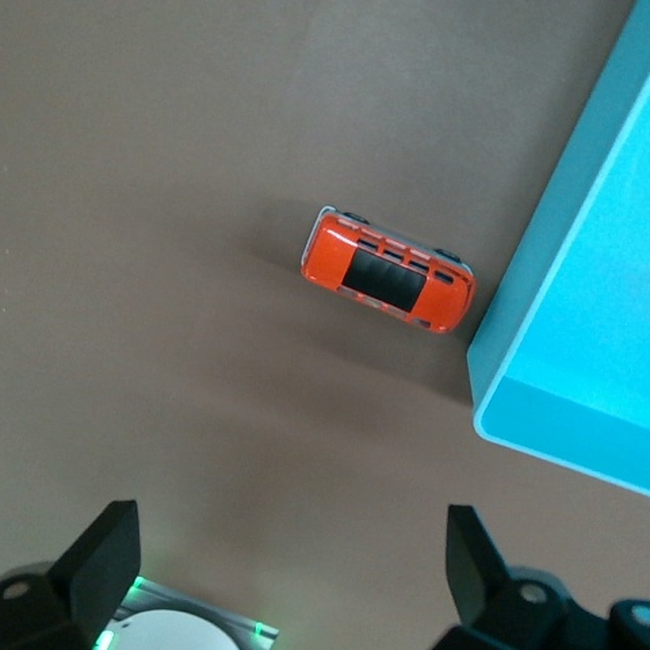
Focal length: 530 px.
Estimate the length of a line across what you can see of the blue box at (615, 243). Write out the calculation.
Real span ≈ 26.7 cm
Opposite edges: (615, 46), (615, 482)
Apparent span = 482 - 46 = 436 px
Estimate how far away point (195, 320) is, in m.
0.417
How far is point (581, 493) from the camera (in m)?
0.438
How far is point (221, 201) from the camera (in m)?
0.385
